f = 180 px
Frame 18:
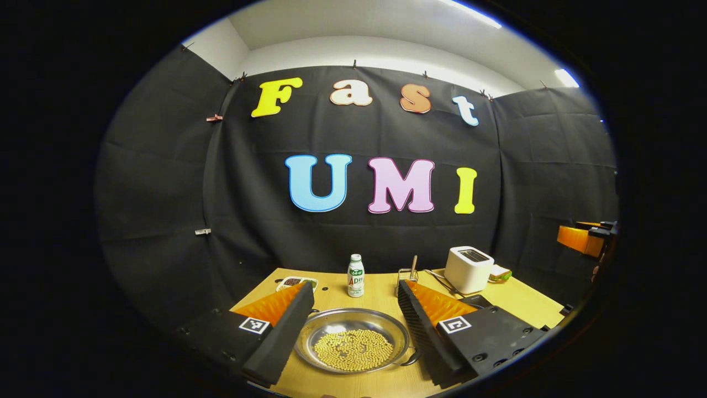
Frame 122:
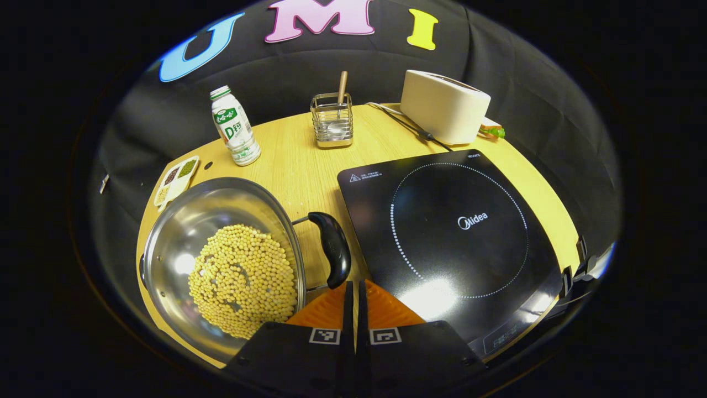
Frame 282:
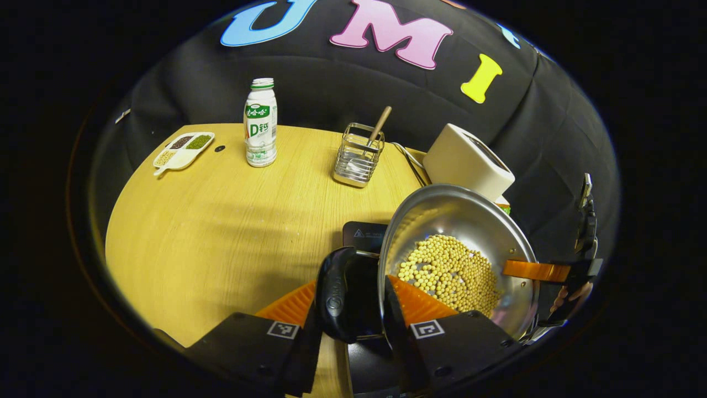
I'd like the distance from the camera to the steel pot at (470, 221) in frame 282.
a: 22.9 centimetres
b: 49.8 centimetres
a: 22.9 centimetres
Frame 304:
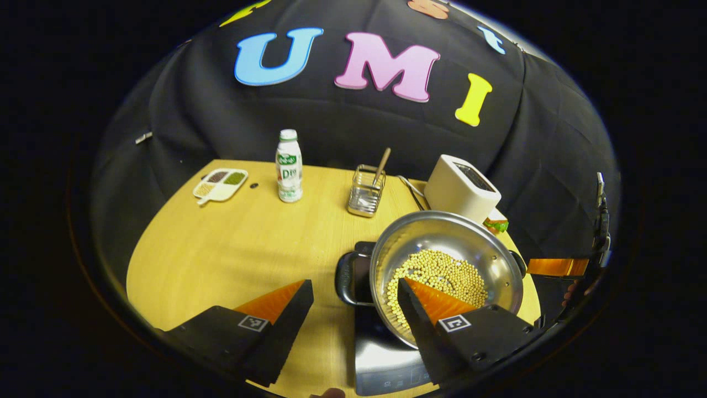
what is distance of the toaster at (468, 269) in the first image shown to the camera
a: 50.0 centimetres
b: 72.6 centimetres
a: 50.0 centimetres
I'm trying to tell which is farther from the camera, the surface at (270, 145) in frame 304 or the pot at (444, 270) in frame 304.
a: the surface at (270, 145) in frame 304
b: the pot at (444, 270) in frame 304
a: the surface at (270, 145) in frame 304
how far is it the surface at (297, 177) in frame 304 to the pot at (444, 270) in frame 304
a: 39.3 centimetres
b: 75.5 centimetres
a: 39.3 centimetres
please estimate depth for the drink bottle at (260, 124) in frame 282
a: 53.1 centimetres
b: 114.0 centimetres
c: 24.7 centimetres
c: 24.7 centimetres
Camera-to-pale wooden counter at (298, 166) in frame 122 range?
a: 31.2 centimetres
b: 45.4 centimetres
a: 31.2 centimetres
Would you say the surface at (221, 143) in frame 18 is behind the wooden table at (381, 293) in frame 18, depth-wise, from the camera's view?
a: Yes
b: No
a: Yes
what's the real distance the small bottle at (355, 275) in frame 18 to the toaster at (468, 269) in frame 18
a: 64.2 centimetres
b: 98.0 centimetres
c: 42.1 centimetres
c: 42.1 centimetres
